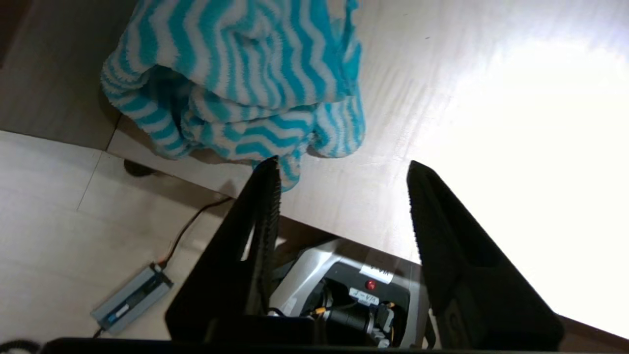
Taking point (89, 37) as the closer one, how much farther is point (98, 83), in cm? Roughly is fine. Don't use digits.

three centimetres

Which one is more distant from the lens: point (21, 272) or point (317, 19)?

point (21, 272)

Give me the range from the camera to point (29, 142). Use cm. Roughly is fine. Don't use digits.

ninety-one centimetres

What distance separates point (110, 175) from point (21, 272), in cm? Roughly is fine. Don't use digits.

thirty-seven centimetres

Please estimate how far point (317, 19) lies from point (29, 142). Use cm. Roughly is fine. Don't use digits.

one hundred seven centimetres

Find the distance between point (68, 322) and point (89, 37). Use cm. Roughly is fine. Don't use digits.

one hundred eight centimetres

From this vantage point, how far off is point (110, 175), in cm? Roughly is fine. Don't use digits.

ninety-five centimetres

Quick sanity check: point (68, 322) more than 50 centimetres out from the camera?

yes

